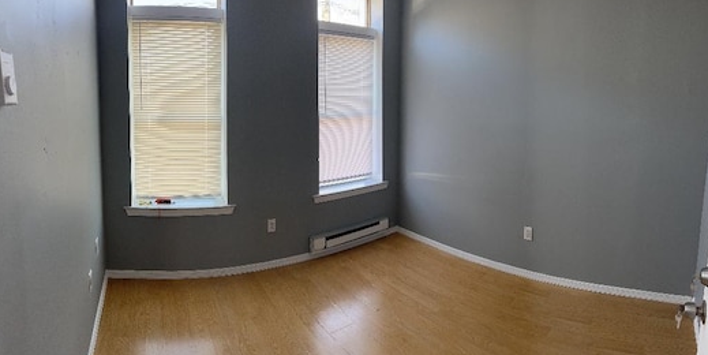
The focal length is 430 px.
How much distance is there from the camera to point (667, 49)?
2233 millimetres

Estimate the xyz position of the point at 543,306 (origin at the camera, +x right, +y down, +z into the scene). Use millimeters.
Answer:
(986, 673, 2243)

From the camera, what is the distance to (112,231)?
2461 millimetres

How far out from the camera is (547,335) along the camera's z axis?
189cm

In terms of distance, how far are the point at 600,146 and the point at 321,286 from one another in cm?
177

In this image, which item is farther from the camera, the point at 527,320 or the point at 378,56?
the point at 378,56

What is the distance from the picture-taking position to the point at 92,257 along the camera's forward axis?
6.22 ft

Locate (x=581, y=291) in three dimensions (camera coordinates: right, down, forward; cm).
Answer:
(131, 66, 248)

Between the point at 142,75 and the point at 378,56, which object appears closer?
the point at 142,75

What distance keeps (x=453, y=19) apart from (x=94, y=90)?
7.49 ft

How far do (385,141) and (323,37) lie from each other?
95 cm

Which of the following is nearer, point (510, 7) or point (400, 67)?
point (510, 7)

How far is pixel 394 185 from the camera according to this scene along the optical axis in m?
3.54

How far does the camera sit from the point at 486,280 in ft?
8.52

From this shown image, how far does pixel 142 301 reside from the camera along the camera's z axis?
7.20ft

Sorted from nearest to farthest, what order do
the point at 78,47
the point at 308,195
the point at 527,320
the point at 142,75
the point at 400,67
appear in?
the point at 78,47, the point at 527,320, the point at 142,75, the point at 308,195, the point at 400,67

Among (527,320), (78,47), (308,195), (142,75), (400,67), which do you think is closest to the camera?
(78,47)

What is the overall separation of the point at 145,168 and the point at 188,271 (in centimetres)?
67

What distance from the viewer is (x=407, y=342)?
179 cm

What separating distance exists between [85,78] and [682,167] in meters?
2.91

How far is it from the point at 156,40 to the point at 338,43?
1.25m

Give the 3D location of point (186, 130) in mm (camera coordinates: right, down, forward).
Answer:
(-1017, -284, 2553)

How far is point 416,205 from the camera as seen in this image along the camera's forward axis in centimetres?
342
